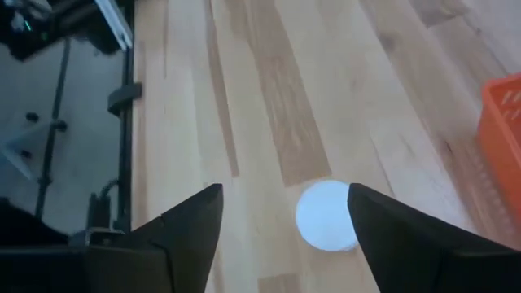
**Question:** What planar nudge makes the fingers point straight at the basket located at (500, 121)?
A. 138 millimetres left / 14 millimetres up
B. 138 millimetres right / 14 millimetres up
**Answer:** B

**Question:** left or right for the white cap located at (322, 216)
A. right
B. left
**Answer:** A

**Question:** vertical offset of the white cap located at (322, 216) from the tool axis in the tool frame?
A. 45 millimetres down
B. 45 millimetres up
**Answer:** A

**Question:** Along the approach direction, how far is the white cap located at (322, 216) past the fingertips?
A. 29 millimetres
B. 48 millimetres
**Answer:** B

